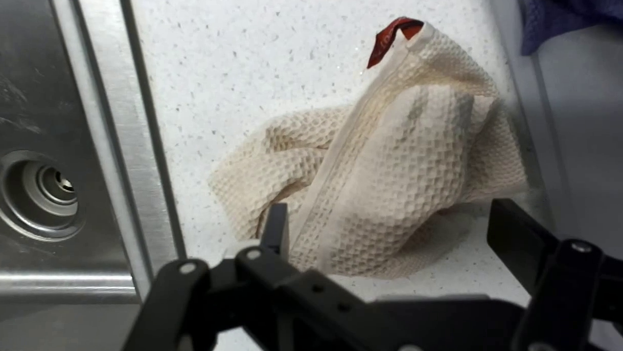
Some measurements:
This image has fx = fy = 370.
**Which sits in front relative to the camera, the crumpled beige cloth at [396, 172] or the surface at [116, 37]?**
crumpled beige cloth at [396, 172]

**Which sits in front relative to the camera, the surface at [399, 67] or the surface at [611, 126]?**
surface at [399, 67]

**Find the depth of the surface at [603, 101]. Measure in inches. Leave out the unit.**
8.9

